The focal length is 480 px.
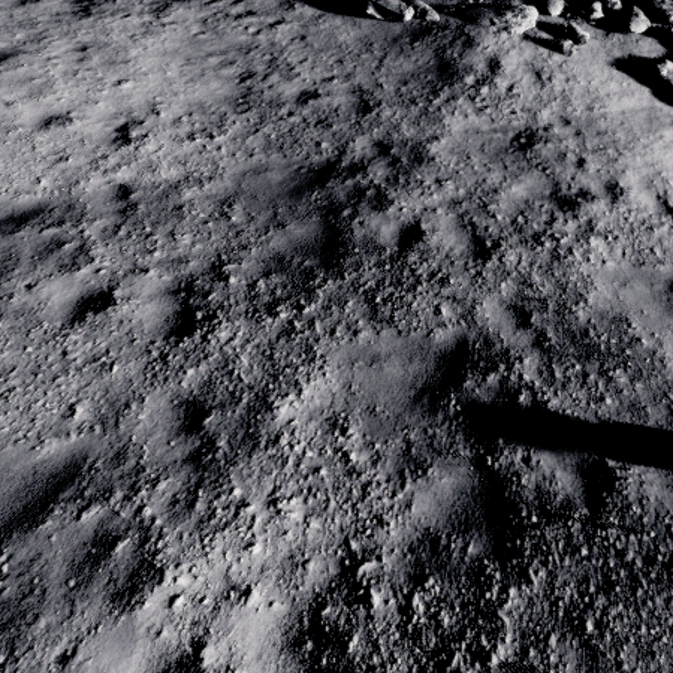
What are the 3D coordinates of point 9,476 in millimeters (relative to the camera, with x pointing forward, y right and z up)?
(4294, -2738, -1204)

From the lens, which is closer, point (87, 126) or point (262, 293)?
point (262, 293)

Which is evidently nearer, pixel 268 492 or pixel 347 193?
pixel 268 492

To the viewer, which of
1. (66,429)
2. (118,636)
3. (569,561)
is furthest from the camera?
(66,429)

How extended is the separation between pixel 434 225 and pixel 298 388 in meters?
3.56

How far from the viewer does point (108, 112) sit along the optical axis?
28.0 feet

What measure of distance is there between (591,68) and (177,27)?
29.8ft

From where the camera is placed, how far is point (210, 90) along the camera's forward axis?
30.6 feet

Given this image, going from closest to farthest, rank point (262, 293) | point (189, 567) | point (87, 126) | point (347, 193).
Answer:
point (189, 567)
point (262, 293)
point (347, 193)
point (87, 126)

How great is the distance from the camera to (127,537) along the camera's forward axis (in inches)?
154

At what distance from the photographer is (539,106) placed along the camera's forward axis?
9864 mm

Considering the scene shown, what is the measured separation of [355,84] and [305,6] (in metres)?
3.40

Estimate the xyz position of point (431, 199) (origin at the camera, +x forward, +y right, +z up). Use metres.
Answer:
(7.60, 1.52, 2.13)

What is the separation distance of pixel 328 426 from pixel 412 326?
1783 millimetres

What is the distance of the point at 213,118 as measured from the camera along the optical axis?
880cm

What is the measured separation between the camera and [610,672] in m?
3.42

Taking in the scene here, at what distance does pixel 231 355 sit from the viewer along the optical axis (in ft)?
17.8

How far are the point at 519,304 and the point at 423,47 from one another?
7.40 m

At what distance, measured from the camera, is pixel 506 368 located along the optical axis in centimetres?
548

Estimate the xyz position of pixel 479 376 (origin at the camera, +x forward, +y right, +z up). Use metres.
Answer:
(5.39, 1.67, -0.47)

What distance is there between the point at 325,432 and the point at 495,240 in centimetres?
416

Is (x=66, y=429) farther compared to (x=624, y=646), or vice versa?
(x=66, y=429)

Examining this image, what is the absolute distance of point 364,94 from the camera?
377 inches
